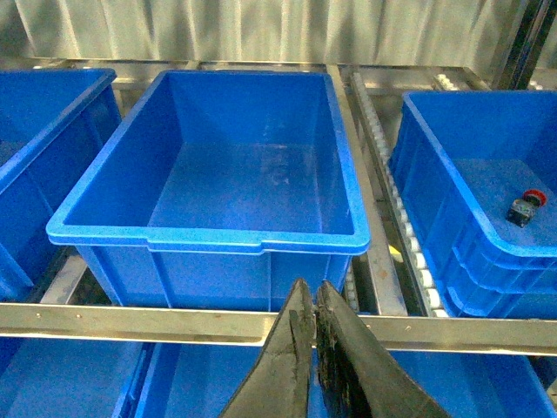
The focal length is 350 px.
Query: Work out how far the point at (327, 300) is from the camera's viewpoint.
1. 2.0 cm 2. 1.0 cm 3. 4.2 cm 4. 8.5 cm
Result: 4
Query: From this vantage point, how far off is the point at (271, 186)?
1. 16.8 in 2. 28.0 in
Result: 2
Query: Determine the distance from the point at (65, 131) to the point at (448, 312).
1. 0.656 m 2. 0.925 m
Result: 1
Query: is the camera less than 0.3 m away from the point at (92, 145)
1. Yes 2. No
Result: 2
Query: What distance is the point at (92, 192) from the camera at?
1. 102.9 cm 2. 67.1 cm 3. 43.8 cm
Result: 3
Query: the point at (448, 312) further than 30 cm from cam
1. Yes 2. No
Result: 1
